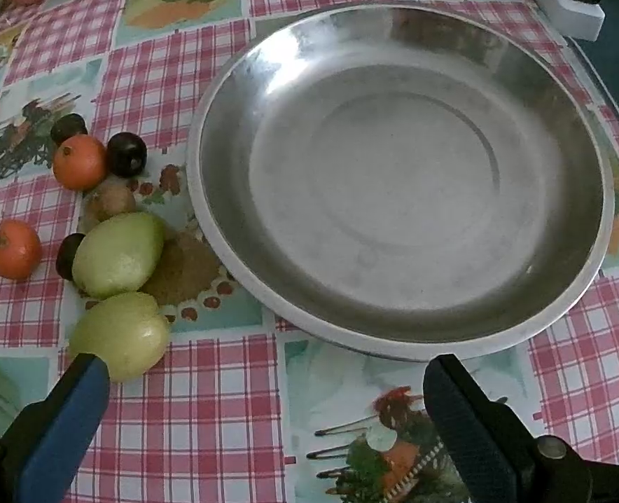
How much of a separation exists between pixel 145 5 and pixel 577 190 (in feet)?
1.222

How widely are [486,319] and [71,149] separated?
0.244 metres

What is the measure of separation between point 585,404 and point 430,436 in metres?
0.082

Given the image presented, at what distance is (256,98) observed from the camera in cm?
24.8

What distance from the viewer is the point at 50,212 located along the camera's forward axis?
24.0 centimetres

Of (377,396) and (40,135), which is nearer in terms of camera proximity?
(377,396)

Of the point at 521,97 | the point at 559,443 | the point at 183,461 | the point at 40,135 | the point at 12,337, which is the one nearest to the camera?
the point at 559,443

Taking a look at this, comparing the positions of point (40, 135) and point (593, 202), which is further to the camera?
point (40, 135)

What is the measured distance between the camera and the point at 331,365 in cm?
19.2

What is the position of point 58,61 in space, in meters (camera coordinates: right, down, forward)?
(-0.219, -0.169, 0.306)

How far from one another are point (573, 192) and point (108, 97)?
314 millimetres

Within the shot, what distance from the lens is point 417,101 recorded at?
0.835ft

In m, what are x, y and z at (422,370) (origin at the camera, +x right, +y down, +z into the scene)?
(0.052, 0.054, 0.187)

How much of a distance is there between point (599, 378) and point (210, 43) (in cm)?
33.5

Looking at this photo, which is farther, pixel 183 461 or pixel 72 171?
pixel 72 171

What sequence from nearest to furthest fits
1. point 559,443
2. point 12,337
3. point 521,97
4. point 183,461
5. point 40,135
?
point 559,443 < point 183,461 < point 12,337 < point 521,97 < point 40,135

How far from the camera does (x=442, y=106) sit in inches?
9.91

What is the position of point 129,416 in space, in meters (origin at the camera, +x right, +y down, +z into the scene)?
(-0.086, 0.081, 0.185)

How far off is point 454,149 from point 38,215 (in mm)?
264

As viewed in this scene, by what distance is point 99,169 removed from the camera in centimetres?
23.2

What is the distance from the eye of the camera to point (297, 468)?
171 millimetres

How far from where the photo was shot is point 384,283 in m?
0.207

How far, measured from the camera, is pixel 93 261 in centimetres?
18.5
